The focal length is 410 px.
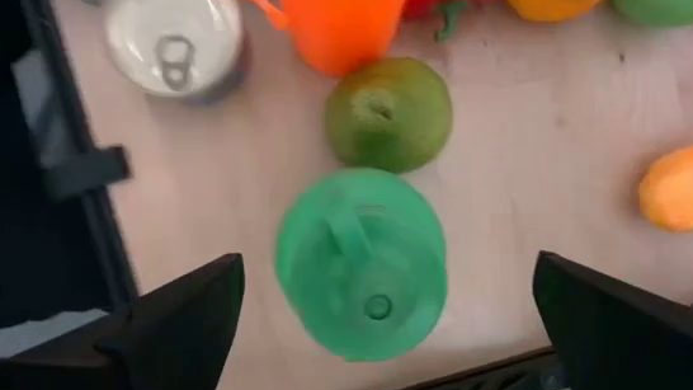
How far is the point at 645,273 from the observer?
0.981ft

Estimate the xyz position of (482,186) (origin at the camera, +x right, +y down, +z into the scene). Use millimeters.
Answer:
(96, -6, 292)

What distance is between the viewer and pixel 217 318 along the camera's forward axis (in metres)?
0.09

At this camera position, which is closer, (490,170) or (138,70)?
(138,70)

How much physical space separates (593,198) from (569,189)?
19 millimetres

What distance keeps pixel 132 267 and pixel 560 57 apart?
332 millimetres

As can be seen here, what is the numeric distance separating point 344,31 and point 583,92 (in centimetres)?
18.9

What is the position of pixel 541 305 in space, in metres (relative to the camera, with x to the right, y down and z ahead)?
(0.049, 0.028, 0.102)

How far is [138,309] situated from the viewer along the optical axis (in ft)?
0.24

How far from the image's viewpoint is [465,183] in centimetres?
29.2

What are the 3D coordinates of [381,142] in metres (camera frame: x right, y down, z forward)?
(0.020, -0.029, 0.236)

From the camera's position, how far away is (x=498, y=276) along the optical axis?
29.4 centimetres

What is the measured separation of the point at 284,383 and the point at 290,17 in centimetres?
23.6

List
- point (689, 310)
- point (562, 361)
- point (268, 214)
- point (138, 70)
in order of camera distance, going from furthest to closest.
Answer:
point (268, 214), point (138, 70), point (562, 361), point (689, 310)

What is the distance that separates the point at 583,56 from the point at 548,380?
22.5 cm

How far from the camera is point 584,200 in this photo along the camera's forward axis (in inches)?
11.65

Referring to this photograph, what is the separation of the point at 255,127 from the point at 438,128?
4.86 inches

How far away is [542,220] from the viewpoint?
295 millimetres

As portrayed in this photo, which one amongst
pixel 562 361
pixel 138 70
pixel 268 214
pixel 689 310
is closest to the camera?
pixel 689 310

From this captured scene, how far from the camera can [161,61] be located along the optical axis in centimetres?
24.9

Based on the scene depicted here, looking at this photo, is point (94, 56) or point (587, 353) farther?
point (94, 56)

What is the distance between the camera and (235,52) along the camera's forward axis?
254mm

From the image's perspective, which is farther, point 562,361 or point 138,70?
point 138,70
